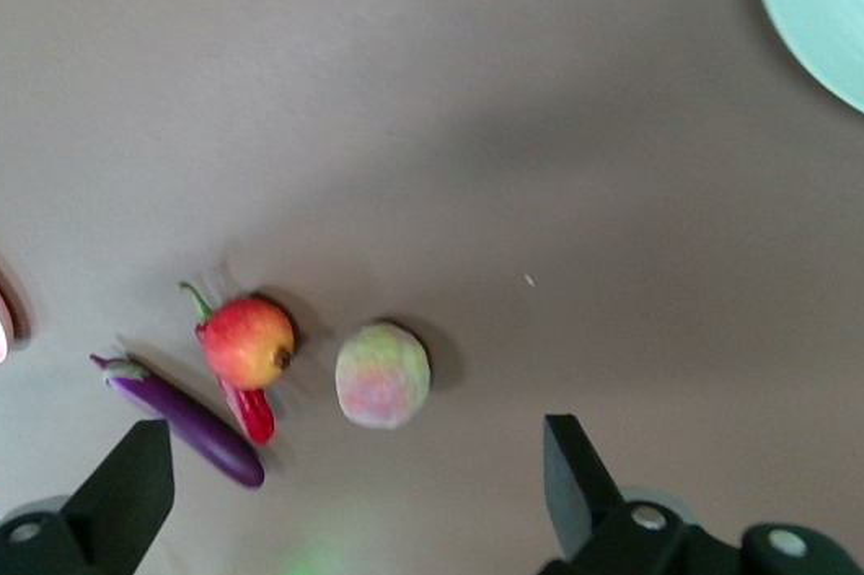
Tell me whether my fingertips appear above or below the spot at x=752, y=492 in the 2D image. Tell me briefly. The fingertips appear above the spot at x=752, y=492 in the 2D image.
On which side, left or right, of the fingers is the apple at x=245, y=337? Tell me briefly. Left, I think.
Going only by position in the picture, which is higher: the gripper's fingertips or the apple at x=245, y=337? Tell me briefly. The apple at x=245, y=337 is higher in the picture.
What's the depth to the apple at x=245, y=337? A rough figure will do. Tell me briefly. It's about 21 in away.
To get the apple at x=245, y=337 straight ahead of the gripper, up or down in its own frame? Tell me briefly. It's down.
